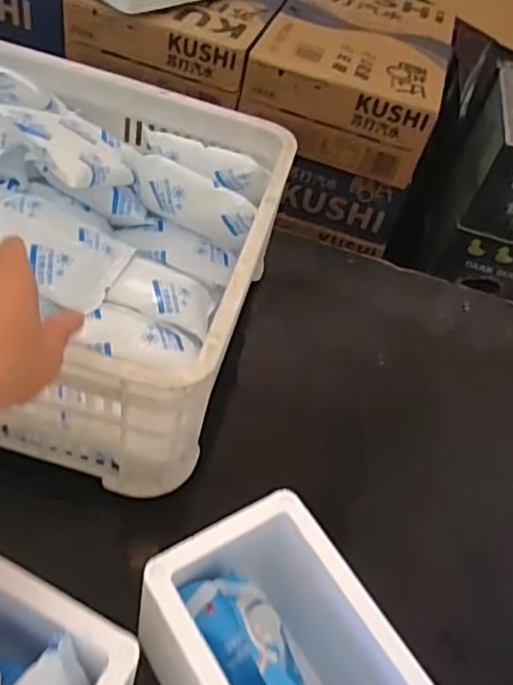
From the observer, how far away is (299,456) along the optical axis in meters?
0.630

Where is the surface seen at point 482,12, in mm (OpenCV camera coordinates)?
(385, -563, 1085)

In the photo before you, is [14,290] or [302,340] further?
[302,340]

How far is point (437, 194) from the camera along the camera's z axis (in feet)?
4.163

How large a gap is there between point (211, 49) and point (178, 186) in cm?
31.4

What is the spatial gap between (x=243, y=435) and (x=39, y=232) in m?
0.283

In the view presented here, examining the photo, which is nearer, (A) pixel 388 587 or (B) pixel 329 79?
(A) pixel 388 587

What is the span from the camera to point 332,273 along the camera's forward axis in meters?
0.832

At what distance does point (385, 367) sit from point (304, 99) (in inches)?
15.26

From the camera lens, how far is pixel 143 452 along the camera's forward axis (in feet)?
1.750

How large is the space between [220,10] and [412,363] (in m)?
0.576

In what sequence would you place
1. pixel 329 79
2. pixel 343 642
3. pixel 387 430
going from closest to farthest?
1. pixel 343 642
2. pixel 387 430
3. pixel 329 79

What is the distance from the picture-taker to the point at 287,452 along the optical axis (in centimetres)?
63.3

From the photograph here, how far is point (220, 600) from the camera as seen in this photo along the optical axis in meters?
0.424

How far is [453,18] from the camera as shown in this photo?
1064mm

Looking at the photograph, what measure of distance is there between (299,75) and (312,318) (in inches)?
13.08

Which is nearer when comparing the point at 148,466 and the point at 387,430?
the point at 148,466

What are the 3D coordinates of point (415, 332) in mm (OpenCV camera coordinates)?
(200, -13, 794)

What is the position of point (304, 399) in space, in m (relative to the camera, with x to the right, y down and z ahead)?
(0.052, 0.062, 0.677)

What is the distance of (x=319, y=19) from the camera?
0.958 metres

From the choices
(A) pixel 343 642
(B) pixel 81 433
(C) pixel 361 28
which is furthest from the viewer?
(C) pixel 361 28

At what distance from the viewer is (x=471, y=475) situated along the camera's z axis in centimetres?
66.2

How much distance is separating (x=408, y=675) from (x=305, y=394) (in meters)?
0.330
